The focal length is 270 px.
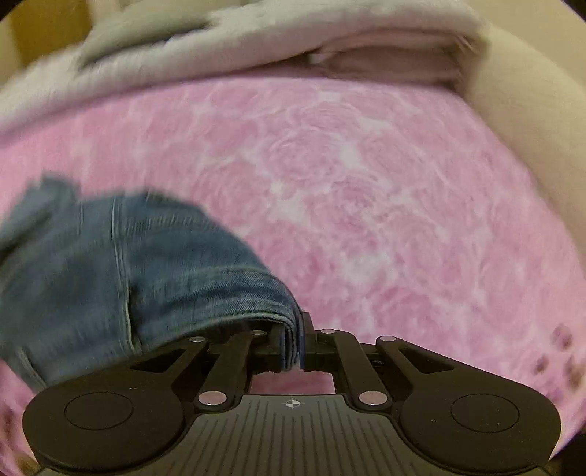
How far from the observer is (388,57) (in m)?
0.566

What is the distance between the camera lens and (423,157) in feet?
1.447

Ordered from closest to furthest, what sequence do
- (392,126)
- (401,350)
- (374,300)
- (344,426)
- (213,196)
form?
1. (344,426)
2. (401,350)
3. (374,300)
4. (213,196)
5. (392,126)

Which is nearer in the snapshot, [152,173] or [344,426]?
[344,426]

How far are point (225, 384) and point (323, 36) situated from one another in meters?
0.687

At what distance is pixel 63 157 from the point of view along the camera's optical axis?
0.447 meters

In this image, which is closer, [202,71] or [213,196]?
[213,196]

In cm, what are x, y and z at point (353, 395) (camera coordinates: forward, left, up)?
(5.5, -1.5, -3.4)

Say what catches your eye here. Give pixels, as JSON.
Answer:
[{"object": "jeans", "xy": [154, 264]}]

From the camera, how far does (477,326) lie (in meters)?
0.269

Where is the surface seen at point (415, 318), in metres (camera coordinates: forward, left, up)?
(0.279, -0.146, -0.080)

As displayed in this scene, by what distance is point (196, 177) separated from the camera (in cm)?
39.8

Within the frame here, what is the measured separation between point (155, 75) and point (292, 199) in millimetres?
533

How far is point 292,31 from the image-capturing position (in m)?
0.480

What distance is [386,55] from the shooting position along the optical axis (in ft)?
1.841

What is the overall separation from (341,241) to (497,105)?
542 millimetres

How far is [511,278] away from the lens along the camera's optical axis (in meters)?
0.303

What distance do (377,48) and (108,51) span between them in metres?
0.735
